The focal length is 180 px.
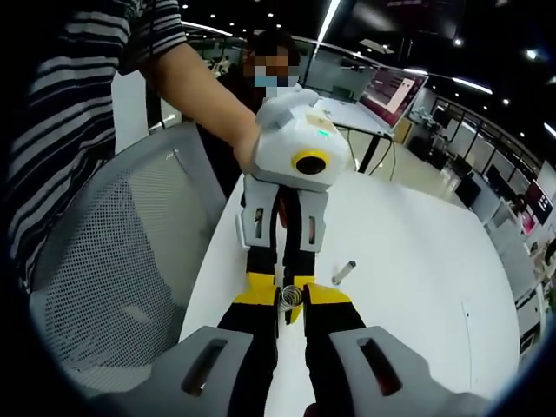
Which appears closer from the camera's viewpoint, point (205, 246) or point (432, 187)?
point (205, 246)

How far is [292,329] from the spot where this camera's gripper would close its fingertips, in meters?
0.13

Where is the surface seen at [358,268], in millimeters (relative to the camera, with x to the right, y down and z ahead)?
(130, 110, 294)

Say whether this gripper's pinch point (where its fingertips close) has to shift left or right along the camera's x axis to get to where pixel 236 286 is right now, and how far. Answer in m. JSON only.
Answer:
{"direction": "left", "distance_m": 0.072}

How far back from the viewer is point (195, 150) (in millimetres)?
278

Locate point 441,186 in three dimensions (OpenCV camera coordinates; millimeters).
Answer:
(3336, -425, 2842)

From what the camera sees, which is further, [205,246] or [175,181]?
[205,246]

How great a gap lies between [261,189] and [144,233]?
0.17 m

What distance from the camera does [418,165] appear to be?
129.06 inches

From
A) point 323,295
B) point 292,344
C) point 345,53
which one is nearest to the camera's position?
point 323,295

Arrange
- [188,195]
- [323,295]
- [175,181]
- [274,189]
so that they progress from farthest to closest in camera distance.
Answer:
[188,195]
[175,181]
[274,189]
[323,295]

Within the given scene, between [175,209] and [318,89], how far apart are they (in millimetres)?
5228

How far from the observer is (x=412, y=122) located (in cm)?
357.9

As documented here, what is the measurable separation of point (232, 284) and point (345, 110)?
64.7 centimetres

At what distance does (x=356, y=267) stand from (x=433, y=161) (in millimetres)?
5091

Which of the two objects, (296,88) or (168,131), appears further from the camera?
(168,131)

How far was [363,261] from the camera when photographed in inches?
12.15

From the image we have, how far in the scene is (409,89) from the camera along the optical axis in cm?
40.7

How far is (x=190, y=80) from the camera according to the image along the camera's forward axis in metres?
0.18

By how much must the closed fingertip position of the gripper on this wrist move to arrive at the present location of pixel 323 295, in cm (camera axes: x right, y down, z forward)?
(1.7, -1.4, -3.6)

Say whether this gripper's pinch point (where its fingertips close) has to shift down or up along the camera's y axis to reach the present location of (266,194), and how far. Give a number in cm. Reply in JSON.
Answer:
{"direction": "up", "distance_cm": 7.3}

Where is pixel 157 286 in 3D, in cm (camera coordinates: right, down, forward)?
(-16.8, 10.6, 18.4)

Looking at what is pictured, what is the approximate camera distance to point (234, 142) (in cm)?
21.0

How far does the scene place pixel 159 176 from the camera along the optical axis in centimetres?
21.4

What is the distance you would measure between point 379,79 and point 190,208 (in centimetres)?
83.9

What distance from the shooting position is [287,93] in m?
0.13

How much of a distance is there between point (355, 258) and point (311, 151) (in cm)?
25.5
